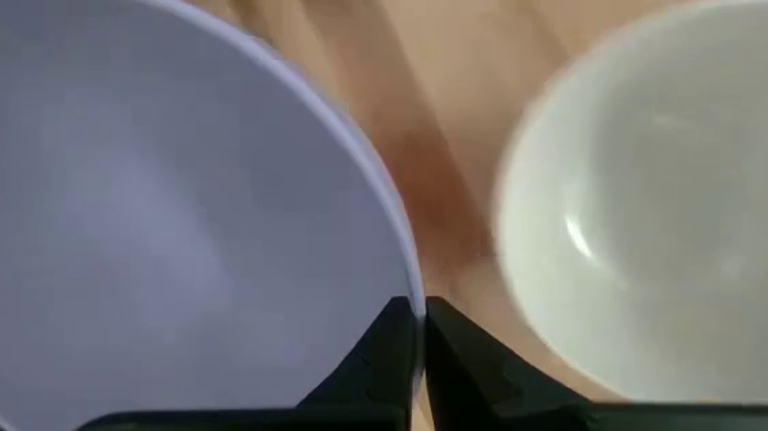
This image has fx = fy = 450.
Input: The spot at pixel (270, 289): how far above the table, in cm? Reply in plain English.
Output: Its height is 14.7cm.
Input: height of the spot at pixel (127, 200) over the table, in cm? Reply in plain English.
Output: Its height is 15.9cm.
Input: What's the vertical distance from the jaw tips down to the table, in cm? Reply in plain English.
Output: The tips are 16.0cm up.
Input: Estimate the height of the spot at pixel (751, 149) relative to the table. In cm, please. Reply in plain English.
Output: Its height is 0.0cm.
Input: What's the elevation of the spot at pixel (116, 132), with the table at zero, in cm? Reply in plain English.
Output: Its height is 16.6cm.
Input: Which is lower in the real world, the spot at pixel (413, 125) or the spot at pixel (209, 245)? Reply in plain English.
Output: The spot at pixel (413, 125) is lower.
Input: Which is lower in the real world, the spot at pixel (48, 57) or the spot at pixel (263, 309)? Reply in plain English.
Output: The spot at pixel (263, 309) is lower.
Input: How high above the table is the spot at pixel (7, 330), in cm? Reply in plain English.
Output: It's 17.7cm up.
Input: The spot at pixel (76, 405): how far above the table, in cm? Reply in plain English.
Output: Its height is 17.0cm.
